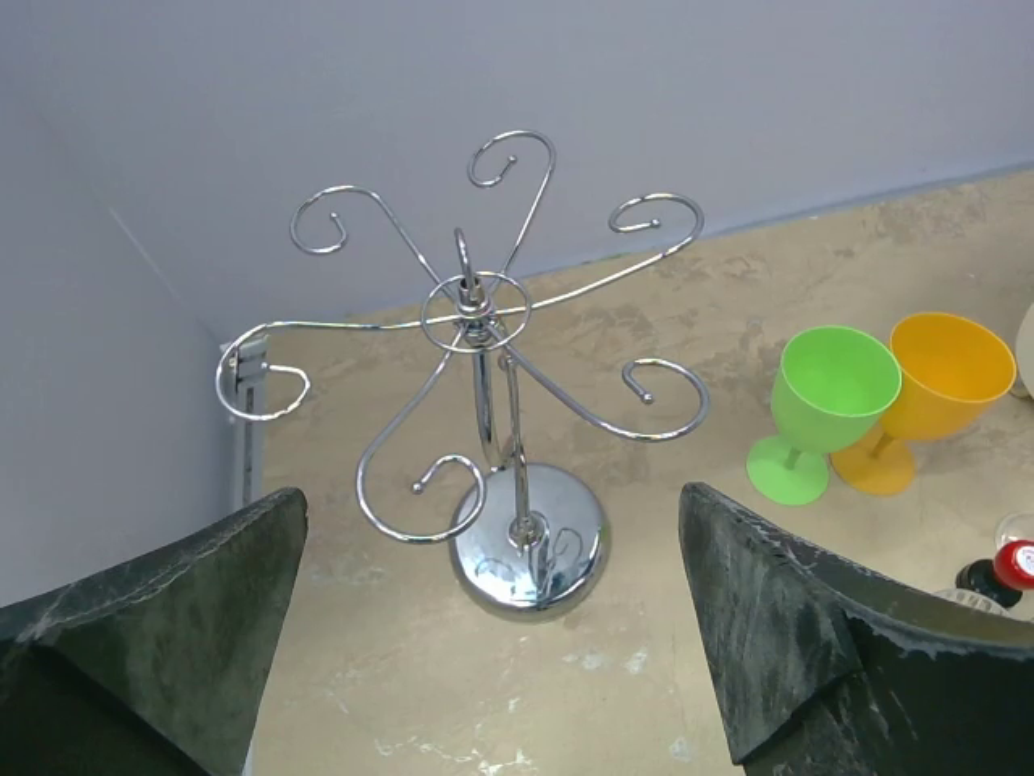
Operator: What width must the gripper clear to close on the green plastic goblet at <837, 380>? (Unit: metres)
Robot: My estimate is 0.074 meters.
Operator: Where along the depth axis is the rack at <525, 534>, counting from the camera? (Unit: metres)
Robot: That's 0.569 meters.
